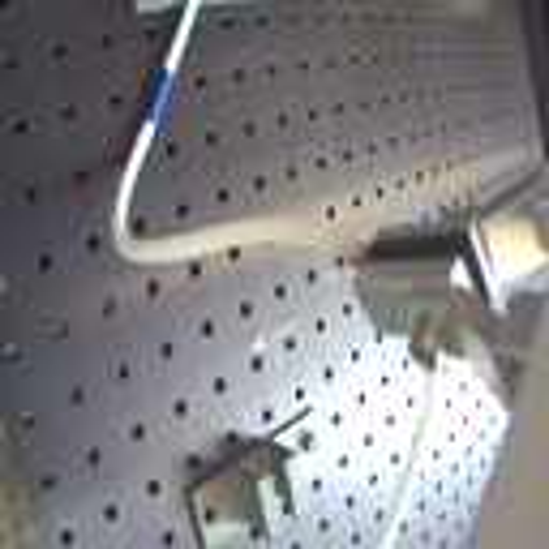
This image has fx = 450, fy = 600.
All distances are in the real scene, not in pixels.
The vector from the point at column 503, row 302 to the point at column 160, row 208 has a length of 34.8 cm.
The vector from the point at column 40, row 336 to the point at column 156, row 208 has a length of 7.4 cm.
The vector from the point at column 486, row 448 to the point at column 413, row 208 has a length of 21.3 cm.
